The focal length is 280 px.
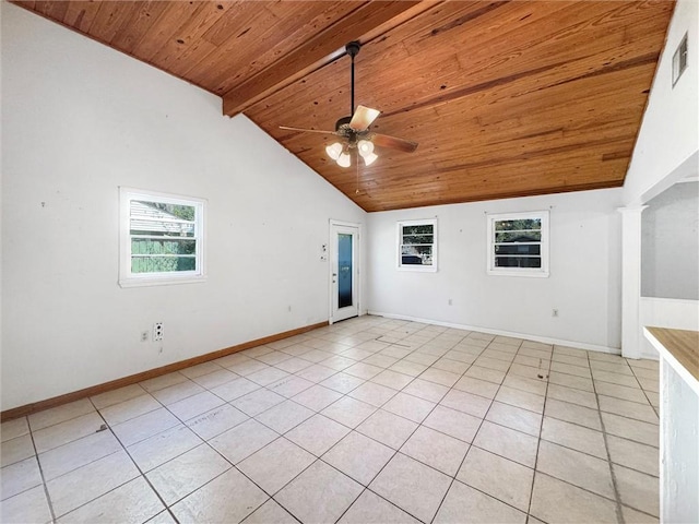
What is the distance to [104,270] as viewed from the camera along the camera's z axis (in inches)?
117

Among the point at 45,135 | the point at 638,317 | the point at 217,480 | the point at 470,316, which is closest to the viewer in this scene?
the point at 217,480

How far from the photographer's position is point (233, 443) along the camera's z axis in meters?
2.19

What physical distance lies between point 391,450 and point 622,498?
137 centimetres

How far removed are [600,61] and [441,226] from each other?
133 inches

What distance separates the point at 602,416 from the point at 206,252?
4.62m

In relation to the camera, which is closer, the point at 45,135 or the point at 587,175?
the point at 45,135

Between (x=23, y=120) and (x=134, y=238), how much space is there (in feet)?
4.27

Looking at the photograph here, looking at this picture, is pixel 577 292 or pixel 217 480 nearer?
pixel 217 480

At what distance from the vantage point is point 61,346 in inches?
108

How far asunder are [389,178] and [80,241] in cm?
423

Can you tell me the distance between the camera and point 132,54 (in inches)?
122

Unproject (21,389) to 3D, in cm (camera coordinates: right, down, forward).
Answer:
(-292, 113, 253)

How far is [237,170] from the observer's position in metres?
4.15

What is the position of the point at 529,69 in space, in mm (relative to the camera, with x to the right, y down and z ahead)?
(1690, -1813, 2670)

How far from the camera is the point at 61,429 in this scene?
2359 mm

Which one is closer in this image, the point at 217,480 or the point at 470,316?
the point at 217,480

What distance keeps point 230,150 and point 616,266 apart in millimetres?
5807

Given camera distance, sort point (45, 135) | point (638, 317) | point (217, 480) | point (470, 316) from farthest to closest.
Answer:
1. point (470, 316)
2. point (638, 317)
3. point (45, 135)
4. point (217, 480)

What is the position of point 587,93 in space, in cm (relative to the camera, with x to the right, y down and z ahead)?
(236, -168, 282)

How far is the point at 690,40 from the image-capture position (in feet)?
6.01

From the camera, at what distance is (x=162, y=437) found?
227cm

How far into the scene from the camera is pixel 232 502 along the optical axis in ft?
5.48
